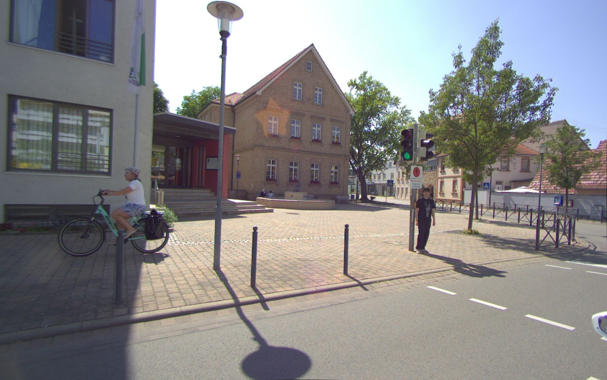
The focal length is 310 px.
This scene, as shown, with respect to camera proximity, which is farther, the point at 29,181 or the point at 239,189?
the point at 239,189

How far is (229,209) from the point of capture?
14.6 metres

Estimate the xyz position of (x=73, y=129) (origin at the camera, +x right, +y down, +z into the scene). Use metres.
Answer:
(-6.98, -1.82, 9.35)

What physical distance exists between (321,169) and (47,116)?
2589cm

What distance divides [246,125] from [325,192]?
34.9 feet

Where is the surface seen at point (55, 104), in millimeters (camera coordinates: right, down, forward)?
(-7125, -2396, 8852)

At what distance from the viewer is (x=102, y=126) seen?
9653 mm

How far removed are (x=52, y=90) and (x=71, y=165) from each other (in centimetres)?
204

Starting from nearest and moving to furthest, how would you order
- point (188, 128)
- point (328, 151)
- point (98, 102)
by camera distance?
point (98, 102) → point (188, 128) → point (328, 151)

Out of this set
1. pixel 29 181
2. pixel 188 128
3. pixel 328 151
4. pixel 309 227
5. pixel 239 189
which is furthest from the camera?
pixel 328 151

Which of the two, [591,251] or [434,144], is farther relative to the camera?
[434,144]

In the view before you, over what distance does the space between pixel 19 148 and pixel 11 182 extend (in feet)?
3.40

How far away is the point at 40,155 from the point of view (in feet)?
29.4

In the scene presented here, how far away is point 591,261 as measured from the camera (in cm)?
768

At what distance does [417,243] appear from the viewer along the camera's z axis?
8.11 meters

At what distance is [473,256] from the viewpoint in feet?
25.1

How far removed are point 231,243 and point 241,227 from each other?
2320 millimetres

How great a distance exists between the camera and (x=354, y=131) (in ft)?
132

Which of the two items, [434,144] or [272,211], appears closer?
[434,144]

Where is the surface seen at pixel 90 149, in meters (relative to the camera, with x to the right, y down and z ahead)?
(-6.58, -1.26, 9.52)

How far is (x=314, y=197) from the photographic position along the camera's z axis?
1051 inches

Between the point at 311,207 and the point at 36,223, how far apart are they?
50.4 feet

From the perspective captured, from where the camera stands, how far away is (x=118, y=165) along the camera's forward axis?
9.49m
